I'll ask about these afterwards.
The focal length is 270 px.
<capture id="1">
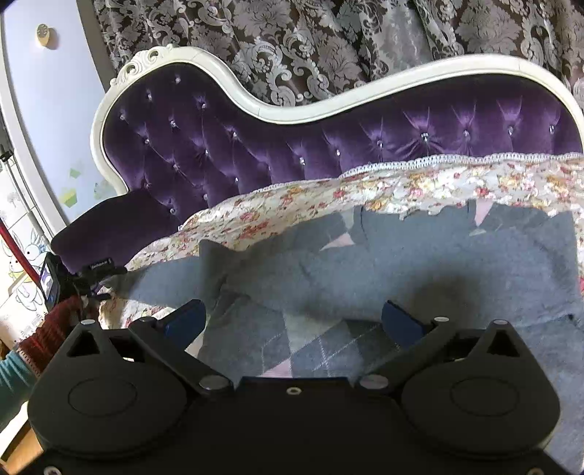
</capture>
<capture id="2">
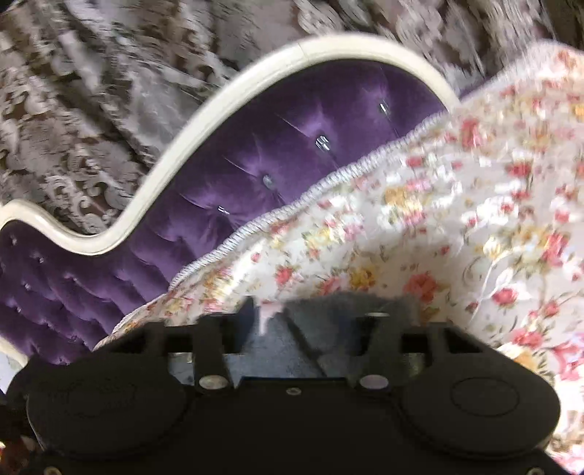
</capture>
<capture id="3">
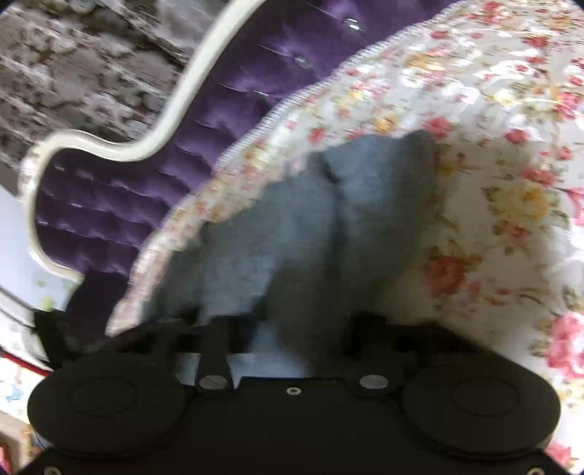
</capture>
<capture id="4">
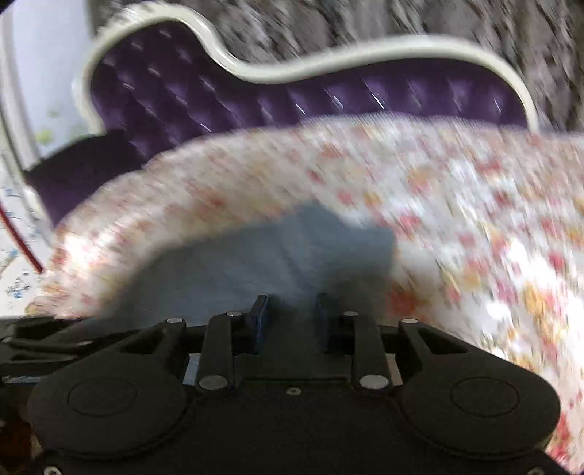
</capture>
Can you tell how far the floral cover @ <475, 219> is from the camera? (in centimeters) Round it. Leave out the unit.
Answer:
22
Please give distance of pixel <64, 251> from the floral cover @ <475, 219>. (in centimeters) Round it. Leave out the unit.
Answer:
68
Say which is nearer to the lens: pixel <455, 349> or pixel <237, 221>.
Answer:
pixel <455, 349>
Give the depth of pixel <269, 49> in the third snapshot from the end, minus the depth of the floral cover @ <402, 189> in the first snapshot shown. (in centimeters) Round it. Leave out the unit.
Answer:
-7
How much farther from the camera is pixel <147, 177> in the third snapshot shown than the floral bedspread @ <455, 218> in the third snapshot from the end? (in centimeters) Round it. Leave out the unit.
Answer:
38
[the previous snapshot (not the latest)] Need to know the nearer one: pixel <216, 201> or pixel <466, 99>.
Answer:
pixel <466, 99>
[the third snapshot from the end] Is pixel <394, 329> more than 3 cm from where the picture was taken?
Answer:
Yes
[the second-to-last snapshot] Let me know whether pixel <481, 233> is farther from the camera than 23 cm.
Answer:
No
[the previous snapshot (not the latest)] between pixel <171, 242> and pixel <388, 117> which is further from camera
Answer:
pixel <171, 242>
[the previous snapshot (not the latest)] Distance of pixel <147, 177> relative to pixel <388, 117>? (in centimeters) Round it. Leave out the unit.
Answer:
56
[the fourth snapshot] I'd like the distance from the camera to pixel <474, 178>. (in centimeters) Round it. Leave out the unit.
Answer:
28
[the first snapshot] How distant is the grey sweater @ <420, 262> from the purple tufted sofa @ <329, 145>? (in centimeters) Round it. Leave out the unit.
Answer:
38
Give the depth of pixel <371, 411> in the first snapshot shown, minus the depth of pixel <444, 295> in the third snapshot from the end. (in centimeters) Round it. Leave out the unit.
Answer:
-10
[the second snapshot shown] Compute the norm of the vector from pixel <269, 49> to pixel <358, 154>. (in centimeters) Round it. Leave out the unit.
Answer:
20
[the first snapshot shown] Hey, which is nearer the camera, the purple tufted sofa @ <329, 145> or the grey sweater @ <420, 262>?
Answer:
grey sweater
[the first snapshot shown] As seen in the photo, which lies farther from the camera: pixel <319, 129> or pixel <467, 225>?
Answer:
pixel <319, 129>
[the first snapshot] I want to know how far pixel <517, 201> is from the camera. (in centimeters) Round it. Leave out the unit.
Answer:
27
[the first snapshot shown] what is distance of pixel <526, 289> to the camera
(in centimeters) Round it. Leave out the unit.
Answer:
16
